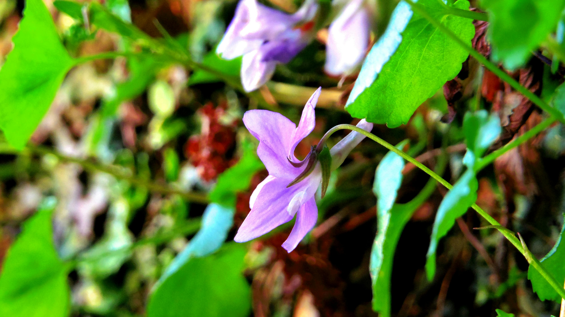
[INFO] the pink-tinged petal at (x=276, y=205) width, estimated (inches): 0.2
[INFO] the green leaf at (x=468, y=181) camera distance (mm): 59
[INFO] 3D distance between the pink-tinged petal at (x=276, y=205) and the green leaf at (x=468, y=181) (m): 0.025
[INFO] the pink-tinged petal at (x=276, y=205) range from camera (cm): 7.4
